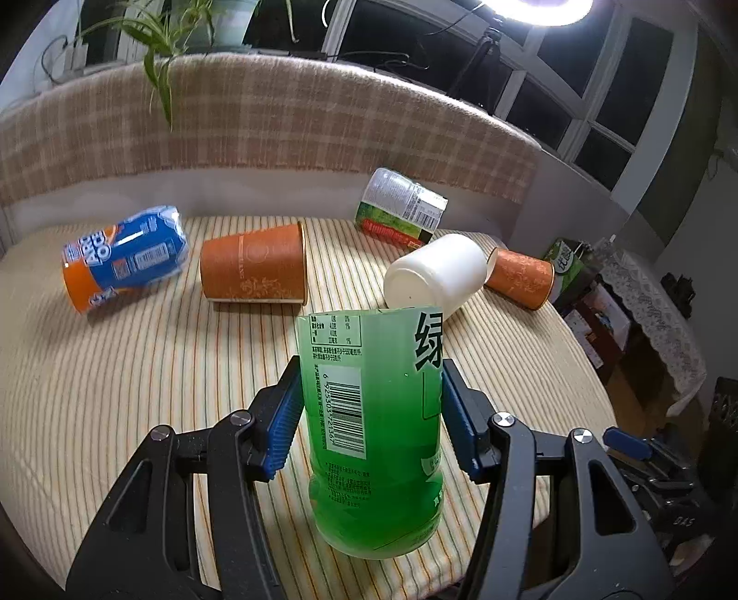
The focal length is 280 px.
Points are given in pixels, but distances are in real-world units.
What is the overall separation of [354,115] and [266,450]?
1.113ft

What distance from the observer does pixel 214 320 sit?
0.712 ft

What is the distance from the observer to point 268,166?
1.000 feet

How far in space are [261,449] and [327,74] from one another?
33.3cm

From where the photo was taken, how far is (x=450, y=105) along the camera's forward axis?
31.4 centimetres

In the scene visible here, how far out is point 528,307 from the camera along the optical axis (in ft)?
1.144

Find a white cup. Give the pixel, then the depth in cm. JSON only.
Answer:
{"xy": [436, 277], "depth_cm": 23.3}

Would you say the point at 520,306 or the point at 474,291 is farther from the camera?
the point at 520,306

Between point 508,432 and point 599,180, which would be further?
point 599,180

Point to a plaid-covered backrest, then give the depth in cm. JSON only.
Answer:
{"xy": [277, 120], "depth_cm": 26.5}

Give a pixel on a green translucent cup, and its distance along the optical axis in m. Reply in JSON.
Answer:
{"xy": [374, 434], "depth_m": 0.088}

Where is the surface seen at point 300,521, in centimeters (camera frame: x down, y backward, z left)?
(14.4, -13.3, 4.3)

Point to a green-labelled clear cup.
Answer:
[401, 213]

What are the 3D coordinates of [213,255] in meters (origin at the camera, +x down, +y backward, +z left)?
(-0.029, -0.196, 0.120)

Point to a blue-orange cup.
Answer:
(125, 256)

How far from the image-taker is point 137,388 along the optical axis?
15.2cm

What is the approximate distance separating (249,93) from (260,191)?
5.22 inches

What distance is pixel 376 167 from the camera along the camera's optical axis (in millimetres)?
358

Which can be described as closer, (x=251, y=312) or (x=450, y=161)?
(x=251, y=312)

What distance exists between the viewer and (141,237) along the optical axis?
0.176 meters

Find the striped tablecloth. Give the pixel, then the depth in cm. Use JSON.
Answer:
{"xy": [139, 369], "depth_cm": 16.2}

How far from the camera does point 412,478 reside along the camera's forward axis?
8.9 centimetres

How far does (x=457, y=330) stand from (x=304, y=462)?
0.669 ft
